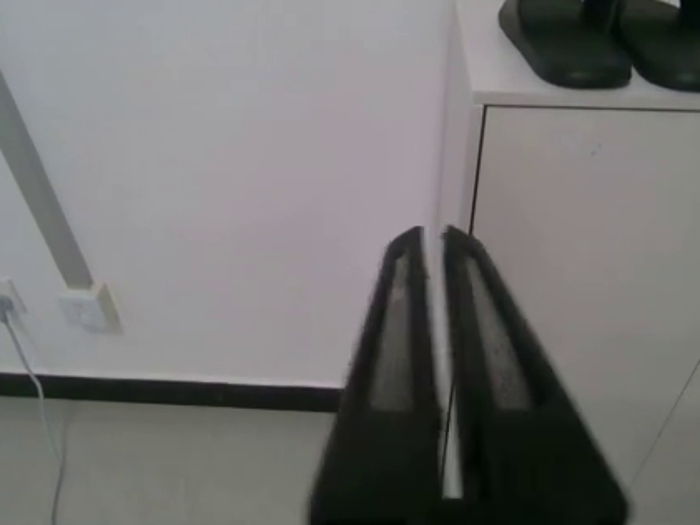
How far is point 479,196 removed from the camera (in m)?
0.341

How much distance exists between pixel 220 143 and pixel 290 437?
46.6 centimetres

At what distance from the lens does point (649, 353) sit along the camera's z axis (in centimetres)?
42.2

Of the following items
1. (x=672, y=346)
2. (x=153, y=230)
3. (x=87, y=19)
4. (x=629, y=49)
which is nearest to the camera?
(x=629, y=49)

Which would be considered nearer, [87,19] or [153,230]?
[87,19]

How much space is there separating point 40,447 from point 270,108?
646 millimetres

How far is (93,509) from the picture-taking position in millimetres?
775

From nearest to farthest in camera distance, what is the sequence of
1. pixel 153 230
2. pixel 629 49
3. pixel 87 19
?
pixel 629 49, pixel 87 19, pixel 153 230

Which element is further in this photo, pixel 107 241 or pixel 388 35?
pixel 107 241

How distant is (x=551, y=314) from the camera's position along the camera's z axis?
1.319ft

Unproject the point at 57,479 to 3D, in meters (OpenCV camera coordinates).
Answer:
(-0.428, 0.318, 0.804)

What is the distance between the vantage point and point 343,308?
0.730 m

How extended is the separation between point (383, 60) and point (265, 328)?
404mm

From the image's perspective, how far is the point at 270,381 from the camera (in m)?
0.834

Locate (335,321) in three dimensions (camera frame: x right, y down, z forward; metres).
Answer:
(-0.021, 0.081, 0.747)

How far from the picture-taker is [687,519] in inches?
23.83

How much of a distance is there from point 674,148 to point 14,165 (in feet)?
2.133

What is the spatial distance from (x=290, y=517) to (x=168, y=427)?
0.800 ft

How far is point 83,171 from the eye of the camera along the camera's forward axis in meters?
0.635

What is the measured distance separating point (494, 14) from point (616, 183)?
18.5cm

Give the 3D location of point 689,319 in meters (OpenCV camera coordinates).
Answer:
(0.263, 0.044, 0.396)

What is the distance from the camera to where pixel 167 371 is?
838 millimetres

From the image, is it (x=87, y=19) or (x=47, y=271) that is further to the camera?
(x=47, y=271)
